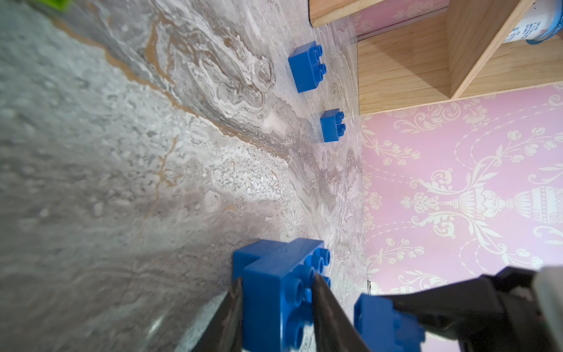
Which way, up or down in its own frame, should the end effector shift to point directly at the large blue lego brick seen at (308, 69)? It's up.
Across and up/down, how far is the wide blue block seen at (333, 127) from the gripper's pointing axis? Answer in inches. It's 2.7 in to the right and 0.8 in up in the gripper's frame.
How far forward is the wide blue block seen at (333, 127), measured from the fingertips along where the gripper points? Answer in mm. Around 189 mm forward.
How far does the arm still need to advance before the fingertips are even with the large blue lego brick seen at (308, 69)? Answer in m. Still 0.138 m.
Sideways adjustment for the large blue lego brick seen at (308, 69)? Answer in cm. 2.6 cm to the right or so.
